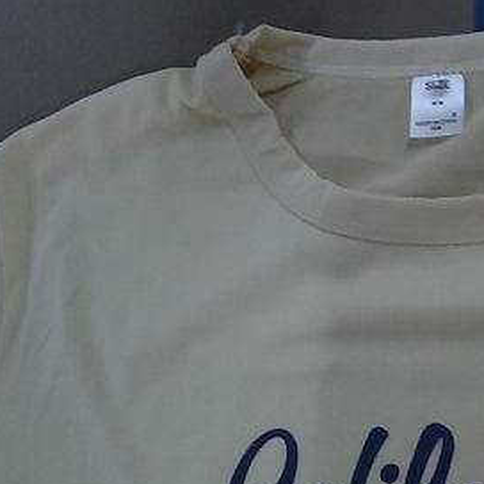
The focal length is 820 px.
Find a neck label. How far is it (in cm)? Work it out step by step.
Pixel: (438, 102)
Opposite edges: (437, 73), (437, 137)
Size in the image = 137 - 73 = 64 px
Real size ~ 2.6 cm
Depth = focal length * real size / size in the image = 820 * 2.6 / 64 = 33.3 cm
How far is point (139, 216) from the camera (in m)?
0.349
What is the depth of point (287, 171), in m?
0.331
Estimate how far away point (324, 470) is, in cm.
30.3
